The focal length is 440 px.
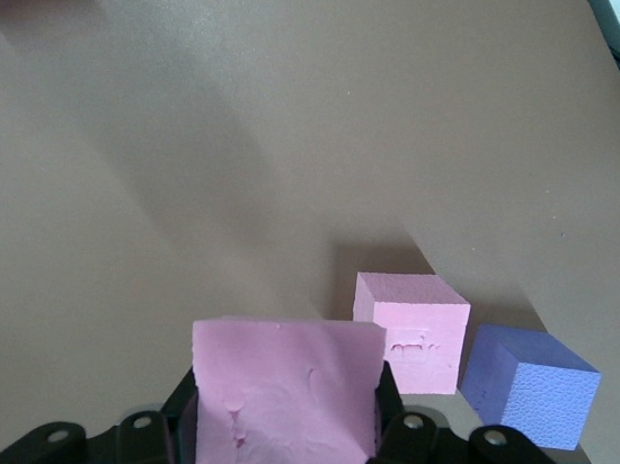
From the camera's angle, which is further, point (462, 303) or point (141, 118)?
point (141, 118)

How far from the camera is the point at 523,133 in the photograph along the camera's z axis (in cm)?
30.5

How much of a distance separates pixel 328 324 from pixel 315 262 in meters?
0.180

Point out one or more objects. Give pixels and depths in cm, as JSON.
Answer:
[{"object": "purple cube", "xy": [531, 385], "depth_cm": 28.0}, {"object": "pink cube", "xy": [286, 409], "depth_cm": 13.2}]

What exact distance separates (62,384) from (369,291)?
238 mm

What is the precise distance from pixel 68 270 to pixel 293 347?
23.7 cm

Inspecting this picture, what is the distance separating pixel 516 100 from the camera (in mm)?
300

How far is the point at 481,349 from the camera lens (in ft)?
1.063

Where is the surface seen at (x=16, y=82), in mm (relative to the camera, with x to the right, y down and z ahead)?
(-187, -95, 279)

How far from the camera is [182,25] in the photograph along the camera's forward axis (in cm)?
27.7

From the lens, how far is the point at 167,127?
11.43 inches

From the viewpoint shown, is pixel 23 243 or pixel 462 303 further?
pixel 23 243

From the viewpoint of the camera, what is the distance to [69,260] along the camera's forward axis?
305 mm

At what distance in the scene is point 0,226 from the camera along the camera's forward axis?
0.297 m

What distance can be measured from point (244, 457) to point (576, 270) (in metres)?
0.303

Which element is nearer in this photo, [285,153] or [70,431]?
[70,431]

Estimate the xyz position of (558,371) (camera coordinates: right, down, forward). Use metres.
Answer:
(0.162, 0.091, 0.279)

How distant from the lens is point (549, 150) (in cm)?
30.9
